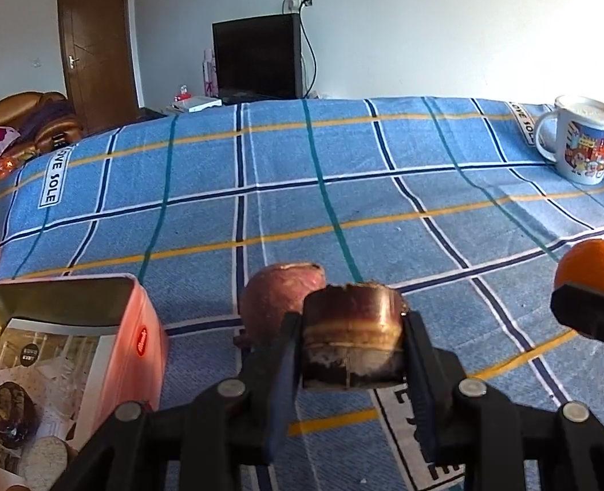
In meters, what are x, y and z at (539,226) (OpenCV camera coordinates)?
(0.207, -0.016, 0.255)

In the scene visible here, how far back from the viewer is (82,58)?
9.911 ft

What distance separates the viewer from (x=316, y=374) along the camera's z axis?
9.7 centimetres

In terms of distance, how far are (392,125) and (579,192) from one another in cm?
24.4

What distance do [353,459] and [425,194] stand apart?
0.25m

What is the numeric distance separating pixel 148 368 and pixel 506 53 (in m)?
1.27

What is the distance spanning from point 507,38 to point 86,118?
165.61 inches

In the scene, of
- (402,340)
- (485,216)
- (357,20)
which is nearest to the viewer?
(402,340)

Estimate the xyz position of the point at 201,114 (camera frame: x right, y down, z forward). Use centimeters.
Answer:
(-12.1, -15.0, 37.8)

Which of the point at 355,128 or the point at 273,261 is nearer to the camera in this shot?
the point at 273,261

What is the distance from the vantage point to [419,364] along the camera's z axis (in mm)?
87

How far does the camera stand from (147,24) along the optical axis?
115.72 inches

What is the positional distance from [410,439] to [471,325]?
8.3cm

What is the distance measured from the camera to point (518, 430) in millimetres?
56

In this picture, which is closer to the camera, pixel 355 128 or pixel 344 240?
pixel 344 240

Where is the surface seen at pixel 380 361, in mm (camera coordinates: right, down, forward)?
(22, 33, 94)

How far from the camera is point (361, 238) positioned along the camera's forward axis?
0.876 feet

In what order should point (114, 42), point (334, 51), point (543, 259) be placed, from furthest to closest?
point (114, 42) > point (334, 51) > point (543, 259)

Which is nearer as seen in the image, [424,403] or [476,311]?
[424,403]

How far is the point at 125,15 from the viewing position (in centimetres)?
310.8

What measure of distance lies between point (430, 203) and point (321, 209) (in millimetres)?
99

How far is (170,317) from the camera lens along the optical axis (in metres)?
0.21

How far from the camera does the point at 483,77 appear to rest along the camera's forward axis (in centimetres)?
100.6
